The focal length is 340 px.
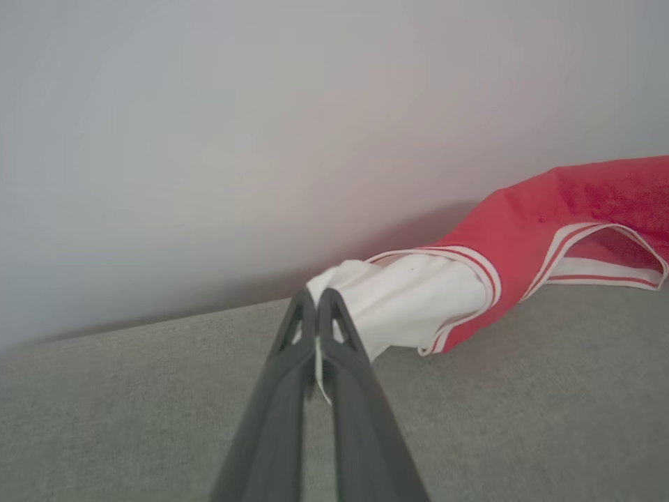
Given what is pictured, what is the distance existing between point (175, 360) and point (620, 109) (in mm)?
450

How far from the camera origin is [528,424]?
206 mm

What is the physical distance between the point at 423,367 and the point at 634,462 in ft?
0.414

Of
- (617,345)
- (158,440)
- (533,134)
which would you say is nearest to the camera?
(158,440)

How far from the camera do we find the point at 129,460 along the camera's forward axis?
184mm

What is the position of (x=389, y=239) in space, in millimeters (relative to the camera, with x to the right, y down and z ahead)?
(58, -12, 370)

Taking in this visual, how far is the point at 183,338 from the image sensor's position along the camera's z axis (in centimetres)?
23.4

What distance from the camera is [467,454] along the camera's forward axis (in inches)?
7.63

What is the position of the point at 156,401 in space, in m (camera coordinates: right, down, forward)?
(-0.108, 0.091, 0.204)

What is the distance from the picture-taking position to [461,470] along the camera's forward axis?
18.8 centimetres

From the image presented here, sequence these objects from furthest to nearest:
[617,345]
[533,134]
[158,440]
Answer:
1. [533,134]
2. [617,345]
3. [158,440]

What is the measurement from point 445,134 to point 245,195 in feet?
0.595

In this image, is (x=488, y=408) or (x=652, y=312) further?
(x=652, y=312)

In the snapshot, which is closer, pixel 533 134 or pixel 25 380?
pixel 25 380

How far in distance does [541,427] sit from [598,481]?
3.6 cm

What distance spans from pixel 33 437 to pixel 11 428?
0.68 inches

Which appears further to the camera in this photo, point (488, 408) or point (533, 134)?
point (533, 134)

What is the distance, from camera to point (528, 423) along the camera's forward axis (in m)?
0.206

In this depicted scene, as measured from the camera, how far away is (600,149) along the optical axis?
335 millimetres

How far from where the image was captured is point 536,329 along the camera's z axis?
0.250 m

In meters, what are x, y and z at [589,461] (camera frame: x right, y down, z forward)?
(0.143, 0.118, 0.194)

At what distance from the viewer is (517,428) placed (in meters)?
0.204

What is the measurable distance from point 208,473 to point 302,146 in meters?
0.226
